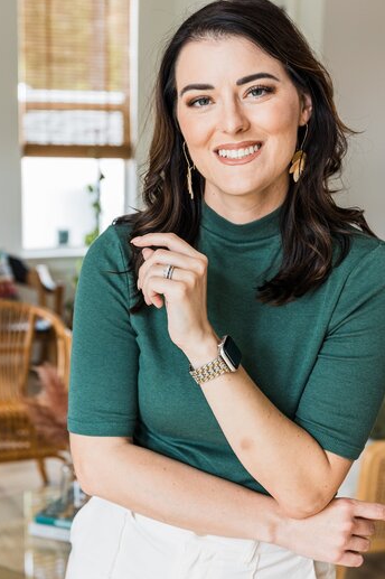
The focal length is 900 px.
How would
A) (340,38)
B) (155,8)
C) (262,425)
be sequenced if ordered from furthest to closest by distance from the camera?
(155,8) > (340,38) > (262,425)

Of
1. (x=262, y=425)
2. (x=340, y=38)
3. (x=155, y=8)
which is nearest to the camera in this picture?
(x=262, y=425)

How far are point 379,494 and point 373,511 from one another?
1697mm

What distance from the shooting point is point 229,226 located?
1.31 metres

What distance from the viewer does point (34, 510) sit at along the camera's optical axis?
9.86 ft

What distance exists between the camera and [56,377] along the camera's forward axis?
100.0 inches

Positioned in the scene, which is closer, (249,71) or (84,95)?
(249,71)

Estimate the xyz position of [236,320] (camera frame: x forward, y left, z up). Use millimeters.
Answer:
(1293, -63, -45)

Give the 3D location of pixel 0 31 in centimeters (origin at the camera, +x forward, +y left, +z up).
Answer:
(625, 133, 178)

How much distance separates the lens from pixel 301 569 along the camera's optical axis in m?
1.27

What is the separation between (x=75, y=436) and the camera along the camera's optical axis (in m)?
1.29

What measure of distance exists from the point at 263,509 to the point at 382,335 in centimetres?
29

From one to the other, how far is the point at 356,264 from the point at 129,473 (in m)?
0.43

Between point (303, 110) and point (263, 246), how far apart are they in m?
0.21

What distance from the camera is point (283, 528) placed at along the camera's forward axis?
4.05 feet

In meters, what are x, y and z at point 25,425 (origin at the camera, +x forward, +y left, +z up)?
(3.68, 0.68, -0.55)

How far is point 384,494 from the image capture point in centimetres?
288

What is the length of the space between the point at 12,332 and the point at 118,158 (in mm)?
2845

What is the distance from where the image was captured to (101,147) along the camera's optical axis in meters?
6.67

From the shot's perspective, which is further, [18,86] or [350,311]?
[18,86]

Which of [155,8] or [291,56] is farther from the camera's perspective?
[155,8]

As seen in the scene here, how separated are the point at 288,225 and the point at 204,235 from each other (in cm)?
13

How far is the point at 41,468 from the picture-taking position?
150 inches
